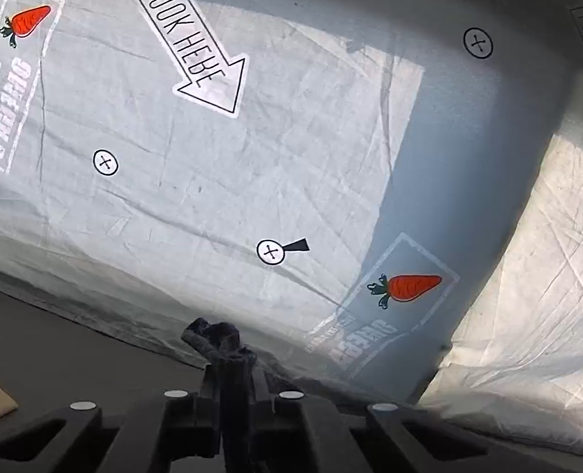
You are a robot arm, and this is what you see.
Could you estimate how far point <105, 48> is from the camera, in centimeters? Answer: It's roughly 34.8 centimeters from the lens.
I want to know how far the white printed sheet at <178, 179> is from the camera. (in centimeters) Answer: 39.9 centimeters from the camera.
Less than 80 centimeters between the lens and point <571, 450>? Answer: yep
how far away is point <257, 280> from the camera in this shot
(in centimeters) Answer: About 43.9 centimeters.
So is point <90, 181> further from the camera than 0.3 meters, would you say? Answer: yep
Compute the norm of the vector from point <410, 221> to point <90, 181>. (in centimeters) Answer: About 32.3 centimeters apart.
